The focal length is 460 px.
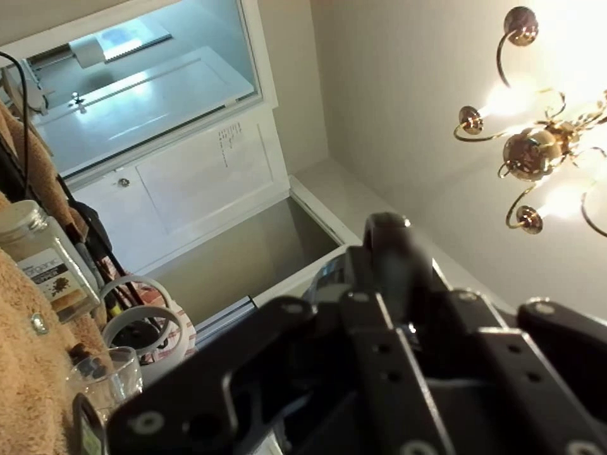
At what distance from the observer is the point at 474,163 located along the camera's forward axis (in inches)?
116.58

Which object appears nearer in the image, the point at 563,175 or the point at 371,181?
the point at 563,175

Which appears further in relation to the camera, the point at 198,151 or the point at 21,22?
the point at 198,151

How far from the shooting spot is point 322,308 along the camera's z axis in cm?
13.1

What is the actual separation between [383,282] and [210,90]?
3.964 metres

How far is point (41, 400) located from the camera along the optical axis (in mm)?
275

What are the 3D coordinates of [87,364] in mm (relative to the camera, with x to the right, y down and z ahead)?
(-176, 112, 375)

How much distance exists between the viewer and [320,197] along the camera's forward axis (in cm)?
433.5

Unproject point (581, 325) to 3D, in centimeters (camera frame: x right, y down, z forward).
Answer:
(6.7, 2.4, 11.4)

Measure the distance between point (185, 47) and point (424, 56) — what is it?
2.332 meters

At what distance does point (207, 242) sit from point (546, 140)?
3437 millimetres

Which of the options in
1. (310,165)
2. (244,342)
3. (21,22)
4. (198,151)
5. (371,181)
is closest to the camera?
(244,342)

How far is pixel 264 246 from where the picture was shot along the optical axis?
4.443 metres

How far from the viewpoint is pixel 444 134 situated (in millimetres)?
3077

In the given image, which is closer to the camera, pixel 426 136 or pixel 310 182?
pixel 426 136

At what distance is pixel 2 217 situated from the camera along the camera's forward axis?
0.368m

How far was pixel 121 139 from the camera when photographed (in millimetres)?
3605

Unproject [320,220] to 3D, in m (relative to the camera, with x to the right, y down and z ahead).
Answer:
(0.149, -0.065, 4.132)

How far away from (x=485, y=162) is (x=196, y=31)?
9.384 ft

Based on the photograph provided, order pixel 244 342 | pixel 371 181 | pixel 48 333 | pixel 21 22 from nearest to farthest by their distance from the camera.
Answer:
pixel 244 342 < pixel 48 333 < pixel 21 22 < pixel 371 181

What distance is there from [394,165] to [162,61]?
2268 millimetres

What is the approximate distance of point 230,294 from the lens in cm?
440.1

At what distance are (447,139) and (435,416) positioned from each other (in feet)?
10.498
